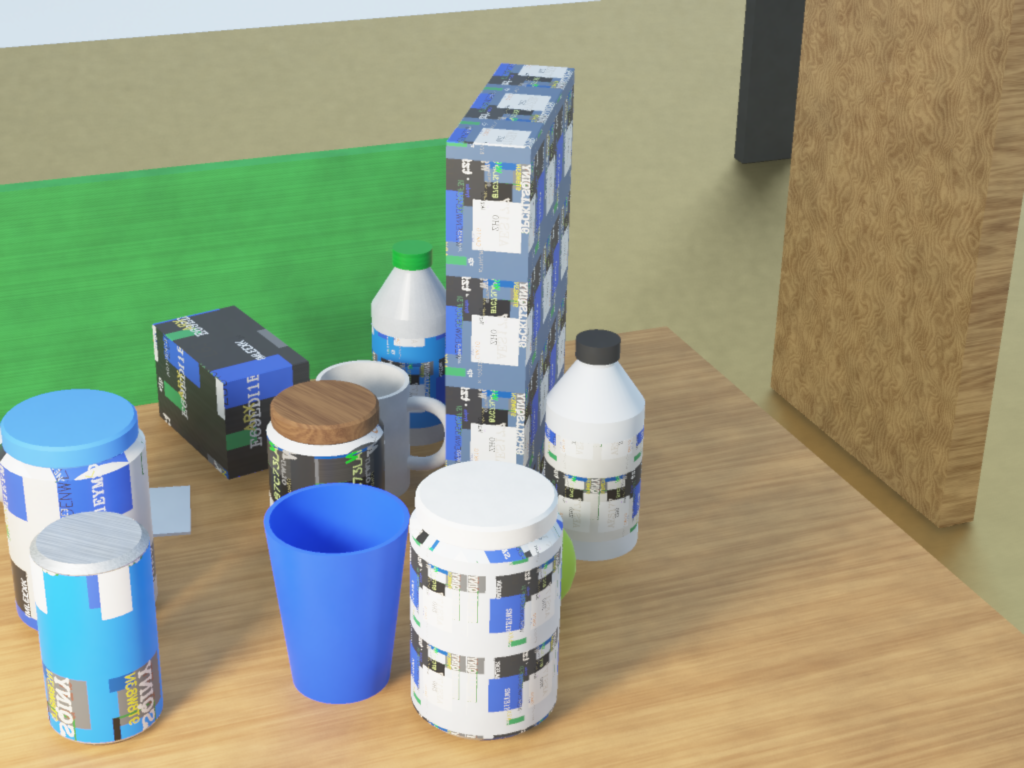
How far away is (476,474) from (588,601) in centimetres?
18.6

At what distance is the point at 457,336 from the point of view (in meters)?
1.16

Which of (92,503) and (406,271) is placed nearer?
(92,503)

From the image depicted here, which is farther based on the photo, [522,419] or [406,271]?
[406,271]

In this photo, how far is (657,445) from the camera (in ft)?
4.47

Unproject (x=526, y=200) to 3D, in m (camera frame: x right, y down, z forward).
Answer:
(0.009, -0.115, 1.107)

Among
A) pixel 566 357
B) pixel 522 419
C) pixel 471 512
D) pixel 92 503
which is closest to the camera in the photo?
pixel 471 512

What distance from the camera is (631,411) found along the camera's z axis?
1.17m

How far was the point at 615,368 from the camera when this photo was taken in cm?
117.2

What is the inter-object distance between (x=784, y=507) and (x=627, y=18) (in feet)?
15.74

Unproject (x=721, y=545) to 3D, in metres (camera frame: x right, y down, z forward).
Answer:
(0.146, 0.113, 1.229)

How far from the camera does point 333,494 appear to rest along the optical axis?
3.513 ft

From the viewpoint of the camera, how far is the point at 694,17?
19.422 feet

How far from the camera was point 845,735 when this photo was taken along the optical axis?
1.04 m

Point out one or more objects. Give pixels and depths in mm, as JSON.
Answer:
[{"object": "cup", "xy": [338, 588], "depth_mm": 1008}]

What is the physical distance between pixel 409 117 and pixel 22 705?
3919mm

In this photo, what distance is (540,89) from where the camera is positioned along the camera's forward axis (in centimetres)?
120.5

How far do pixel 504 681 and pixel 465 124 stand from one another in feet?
1.18
